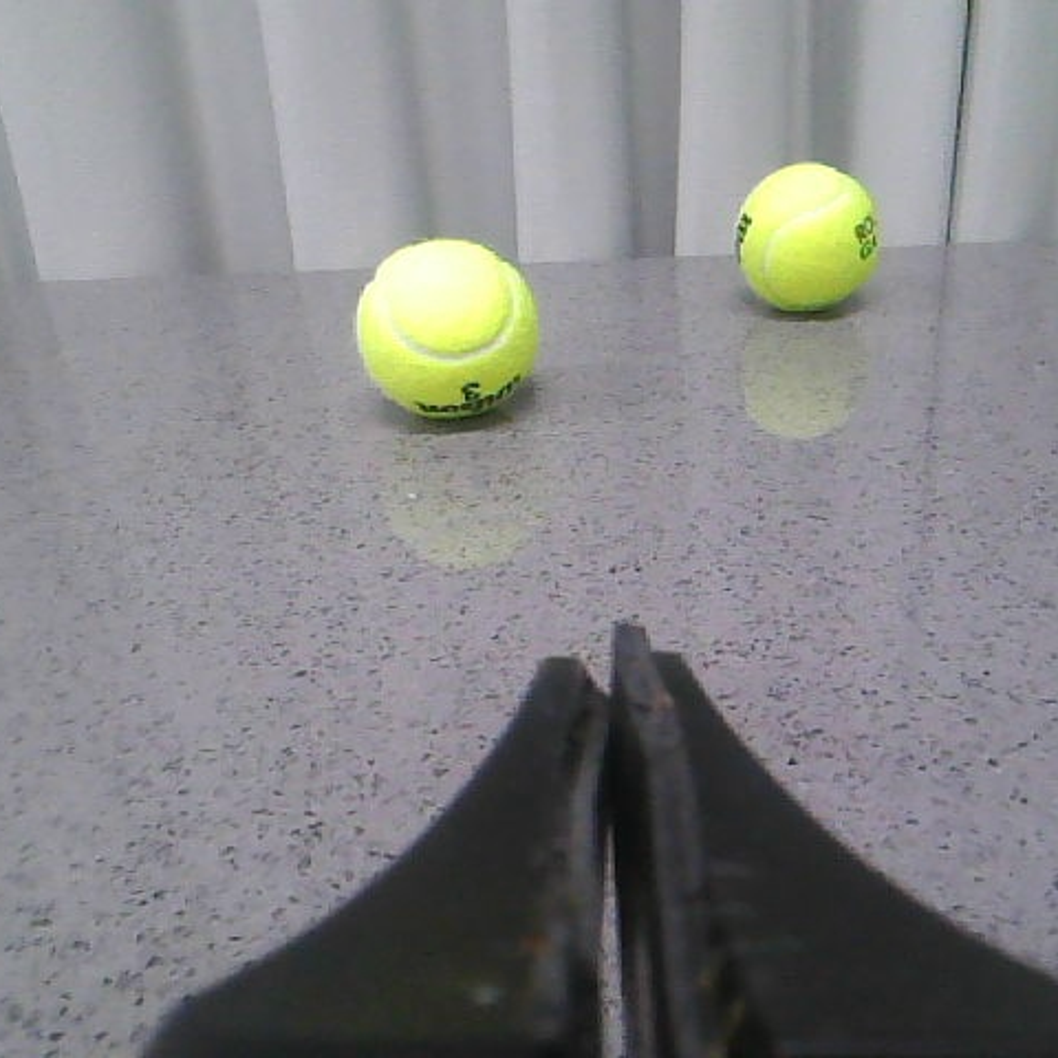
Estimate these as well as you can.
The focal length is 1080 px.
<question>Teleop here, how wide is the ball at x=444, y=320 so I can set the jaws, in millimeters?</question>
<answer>Probably around 70 mm.</answer>
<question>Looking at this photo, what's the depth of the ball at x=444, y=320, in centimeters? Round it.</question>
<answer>Roughly 40 cm.</answer>
